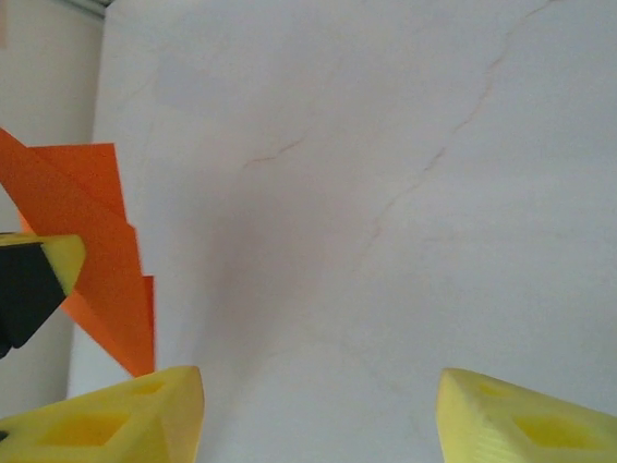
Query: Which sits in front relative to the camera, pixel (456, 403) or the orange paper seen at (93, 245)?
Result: pixel (456, 403)
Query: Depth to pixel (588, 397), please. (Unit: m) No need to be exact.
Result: 0.19 metres
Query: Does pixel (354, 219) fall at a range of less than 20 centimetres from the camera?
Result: no
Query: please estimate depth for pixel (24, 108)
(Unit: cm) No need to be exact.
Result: 65 centimetres
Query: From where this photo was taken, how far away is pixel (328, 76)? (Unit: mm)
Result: 327 millimetres
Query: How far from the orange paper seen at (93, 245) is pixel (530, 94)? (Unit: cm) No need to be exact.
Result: 28 centimetres
